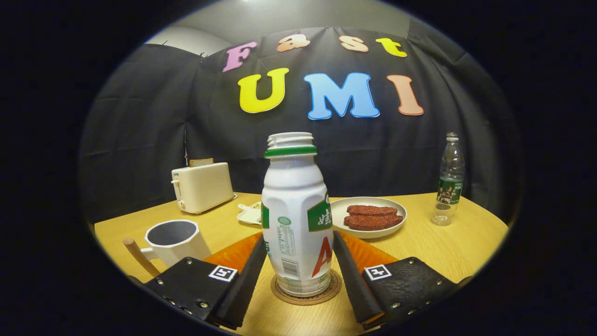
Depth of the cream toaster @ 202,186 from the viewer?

about 41.2 centimeters

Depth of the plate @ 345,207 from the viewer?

about 38.5 centimeters

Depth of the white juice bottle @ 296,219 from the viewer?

about 9.5 centimeters

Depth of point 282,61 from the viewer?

about 58.2 centimeters

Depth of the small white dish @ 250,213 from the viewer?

about 37.9 centimeters

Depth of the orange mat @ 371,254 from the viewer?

about 9.4 centimeters

